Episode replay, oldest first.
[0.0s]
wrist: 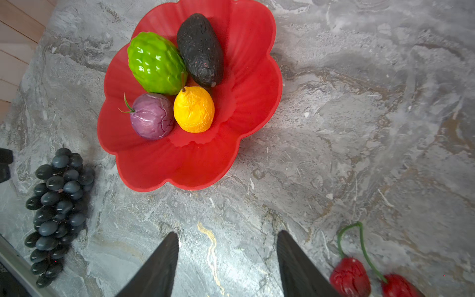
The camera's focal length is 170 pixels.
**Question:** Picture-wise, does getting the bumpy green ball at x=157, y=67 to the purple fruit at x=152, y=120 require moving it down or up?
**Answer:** Down.

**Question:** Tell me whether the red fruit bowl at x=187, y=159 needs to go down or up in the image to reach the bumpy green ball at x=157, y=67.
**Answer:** Up.

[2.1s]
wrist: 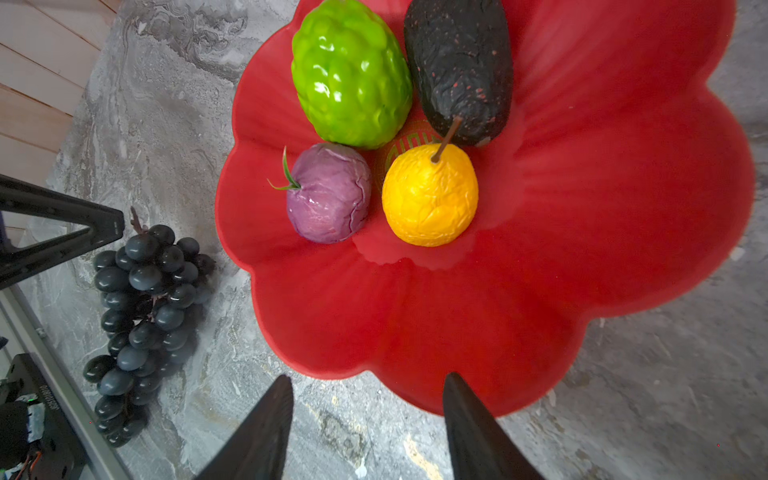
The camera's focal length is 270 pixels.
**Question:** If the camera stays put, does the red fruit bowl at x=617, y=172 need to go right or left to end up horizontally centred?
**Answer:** Left.

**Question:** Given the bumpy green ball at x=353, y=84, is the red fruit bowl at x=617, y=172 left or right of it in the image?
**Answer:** Right.

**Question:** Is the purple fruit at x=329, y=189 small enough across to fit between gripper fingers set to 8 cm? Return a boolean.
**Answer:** True

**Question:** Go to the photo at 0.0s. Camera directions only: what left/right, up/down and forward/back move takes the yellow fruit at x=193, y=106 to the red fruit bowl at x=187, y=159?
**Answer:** Left: 1.4 cm, down: 5.7 cm and forward: 2.7 cm.

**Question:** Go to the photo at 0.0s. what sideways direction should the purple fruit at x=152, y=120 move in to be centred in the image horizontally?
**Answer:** Right.

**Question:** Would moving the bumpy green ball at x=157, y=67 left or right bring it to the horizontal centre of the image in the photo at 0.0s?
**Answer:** Right.

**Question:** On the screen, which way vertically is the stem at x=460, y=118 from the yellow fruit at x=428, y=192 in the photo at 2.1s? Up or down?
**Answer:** Up.

